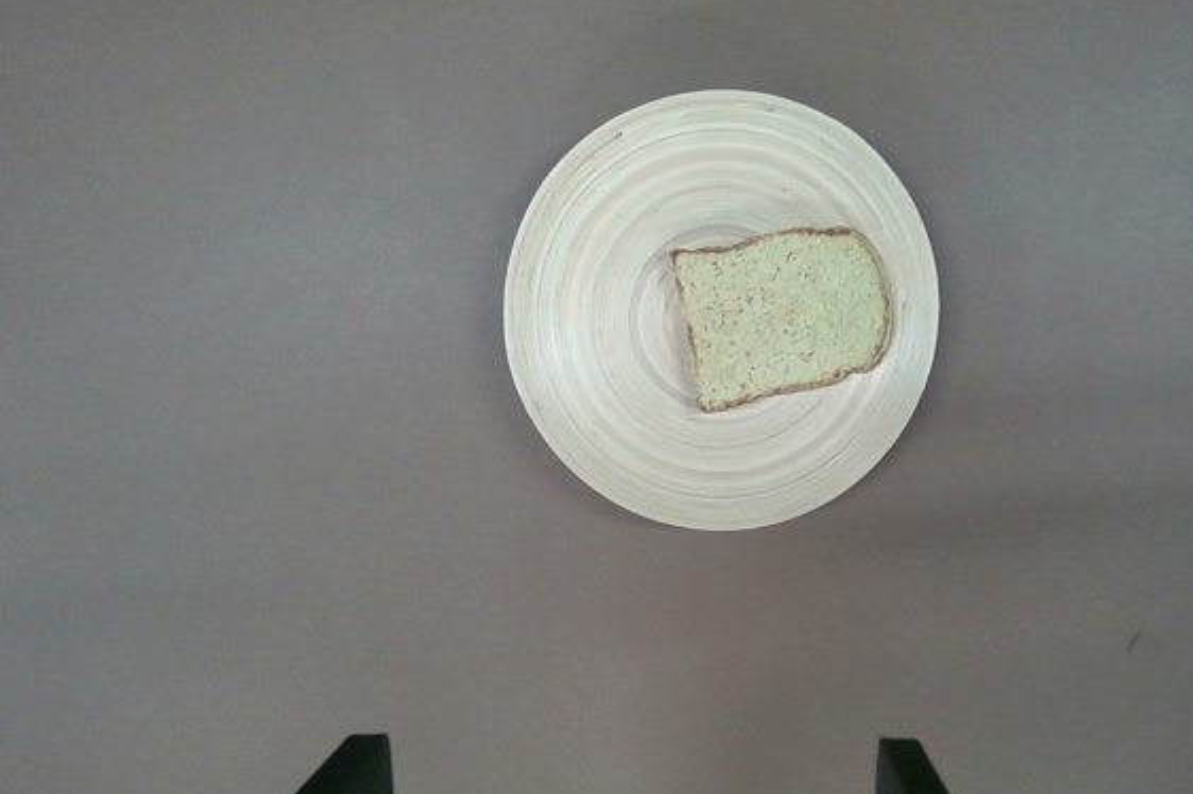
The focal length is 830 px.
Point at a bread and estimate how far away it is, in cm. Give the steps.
Position in the image: (790, 306)
Edges: (689, 332), (889, 293)
Size in pixels = √((889 − 689)² + (332 − 293)²) = 204 px
Physical size ≈ 14.1 cm
Distance from the camera = focal length × physical size ÷ size in pixels = 830 × 14.1 ÷ 204 = 57.4 cm
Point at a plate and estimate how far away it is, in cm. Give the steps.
Position in the image: (695, 168)
Edges: (721, 92), (721, 529)
Size in pixels = 529 − 92 = 437 px
Physical size ≈ 30.3 cm
Distance from the camera = focal length × physical size ÷ size in pixels = 830 × 30.3 ÷ 437 = 57.5 cm
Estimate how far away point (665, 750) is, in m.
0.675
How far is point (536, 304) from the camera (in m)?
0.583
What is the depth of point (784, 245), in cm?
57.1
